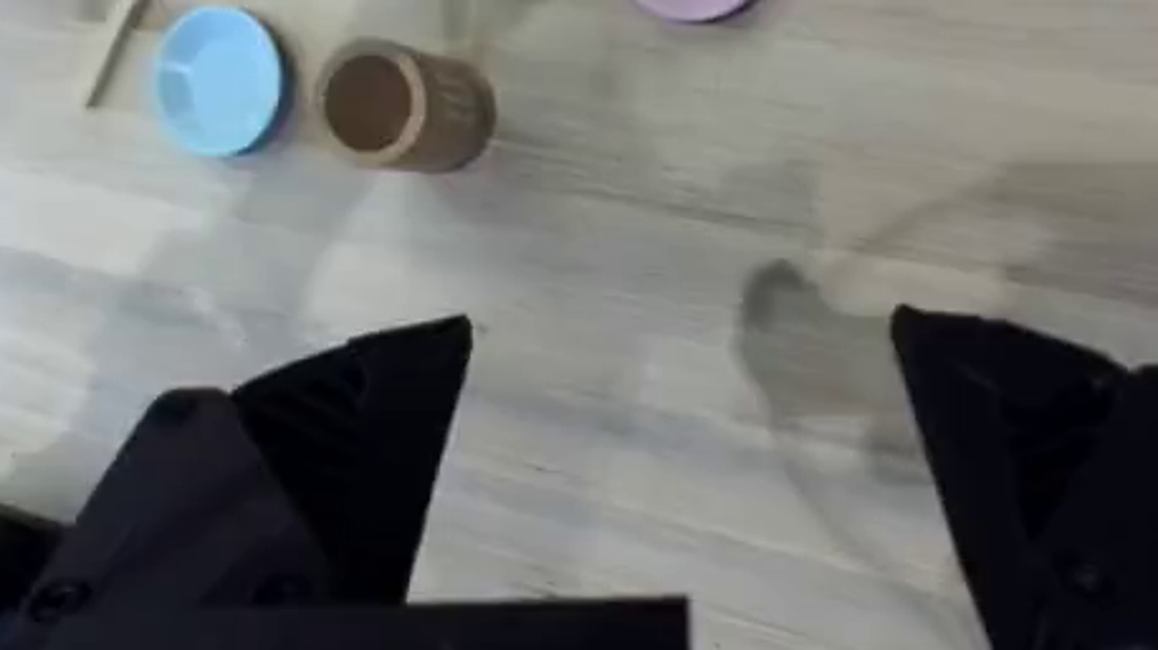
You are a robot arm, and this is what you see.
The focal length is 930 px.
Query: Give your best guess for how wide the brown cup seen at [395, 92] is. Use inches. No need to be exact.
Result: 2 inches
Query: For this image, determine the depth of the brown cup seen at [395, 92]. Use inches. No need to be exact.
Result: 18 inches
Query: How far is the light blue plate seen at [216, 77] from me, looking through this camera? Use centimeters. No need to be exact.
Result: 49 centimeters
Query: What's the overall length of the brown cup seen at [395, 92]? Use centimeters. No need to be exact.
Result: 8 centimeters
